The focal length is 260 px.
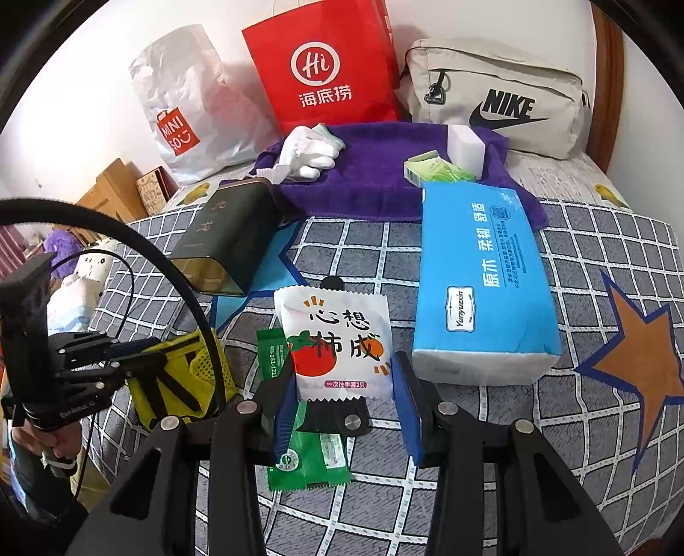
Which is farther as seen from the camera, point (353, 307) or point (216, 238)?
point (216, 238)

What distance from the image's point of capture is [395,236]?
0.832 ft

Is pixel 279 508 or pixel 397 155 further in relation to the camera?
pixel 397 155

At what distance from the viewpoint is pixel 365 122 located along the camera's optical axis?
386mm

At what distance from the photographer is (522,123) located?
28.3 centimetres

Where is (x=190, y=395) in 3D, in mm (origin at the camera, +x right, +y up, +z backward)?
(-126, -84, -171)

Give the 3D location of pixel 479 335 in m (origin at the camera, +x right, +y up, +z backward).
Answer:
(0.067, -0.023, -0.121)

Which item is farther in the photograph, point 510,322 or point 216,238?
point 216,238

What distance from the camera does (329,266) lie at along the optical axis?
24.6 cm

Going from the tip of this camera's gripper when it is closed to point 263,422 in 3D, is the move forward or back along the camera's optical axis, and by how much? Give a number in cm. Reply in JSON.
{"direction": "back", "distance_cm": 5.6}

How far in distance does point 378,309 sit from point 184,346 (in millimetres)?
156

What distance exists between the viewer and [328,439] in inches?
6.06

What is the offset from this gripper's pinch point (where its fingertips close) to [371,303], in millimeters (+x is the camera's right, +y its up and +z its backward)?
(12, 29, -16)

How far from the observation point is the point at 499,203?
17.1 cm

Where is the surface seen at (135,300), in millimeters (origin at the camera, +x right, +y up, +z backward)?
(-307, -14, -289)

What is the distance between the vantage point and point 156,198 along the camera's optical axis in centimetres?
71.4

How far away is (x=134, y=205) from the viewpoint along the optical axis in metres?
0.71

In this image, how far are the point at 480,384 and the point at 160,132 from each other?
63.0 centimetres

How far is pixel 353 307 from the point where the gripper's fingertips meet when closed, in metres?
0.03

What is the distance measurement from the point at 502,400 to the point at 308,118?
1.642 feet

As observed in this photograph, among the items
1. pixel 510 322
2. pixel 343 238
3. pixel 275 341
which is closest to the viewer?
pixel 510 322

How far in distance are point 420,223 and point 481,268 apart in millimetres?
128

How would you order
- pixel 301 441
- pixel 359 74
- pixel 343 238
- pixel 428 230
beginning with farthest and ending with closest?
pixel 359 74, pixel 343 238, pixel 428 230, pixel 301 441

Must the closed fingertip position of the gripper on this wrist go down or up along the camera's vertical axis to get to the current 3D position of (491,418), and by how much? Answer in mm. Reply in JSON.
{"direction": "down", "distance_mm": 47}

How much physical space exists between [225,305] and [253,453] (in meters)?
0.21

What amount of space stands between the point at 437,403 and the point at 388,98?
443 millimetres

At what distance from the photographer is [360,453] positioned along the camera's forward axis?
14.7cm
